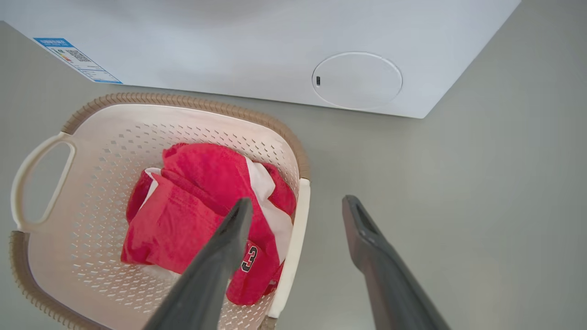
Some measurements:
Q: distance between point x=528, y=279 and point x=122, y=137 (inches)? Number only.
22.4
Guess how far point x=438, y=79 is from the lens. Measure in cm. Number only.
20.4
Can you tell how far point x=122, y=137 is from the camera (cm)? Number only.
27.5
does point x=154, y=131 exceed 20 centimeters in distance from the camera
yes
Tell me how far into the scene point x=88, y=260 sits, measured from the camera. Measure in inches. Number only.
10.7
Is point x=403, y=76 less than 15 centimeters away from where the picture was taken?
no
